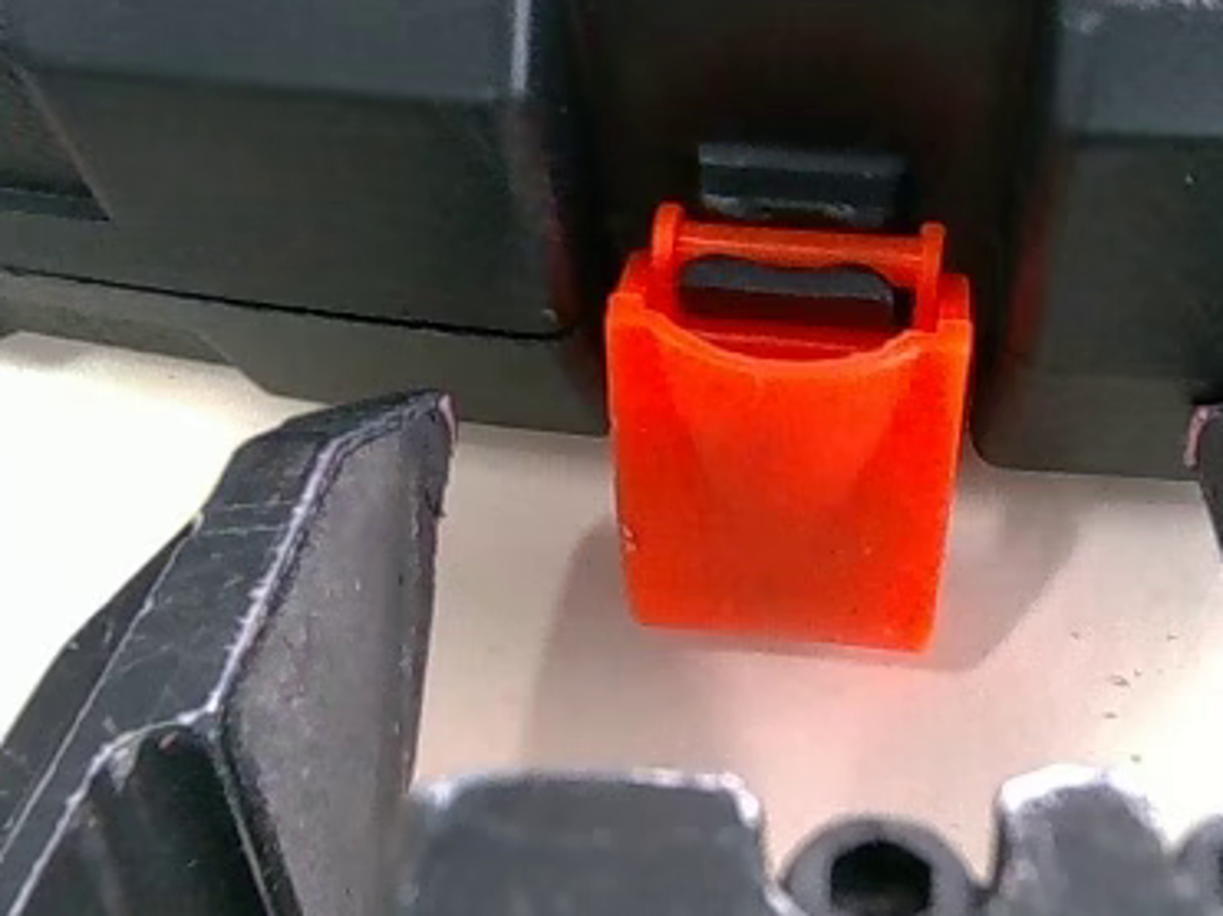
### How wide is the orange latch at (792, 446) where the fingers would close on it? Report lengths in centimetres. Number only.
2.8

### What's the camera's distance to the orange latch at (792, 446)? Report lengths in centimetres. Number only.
10.5

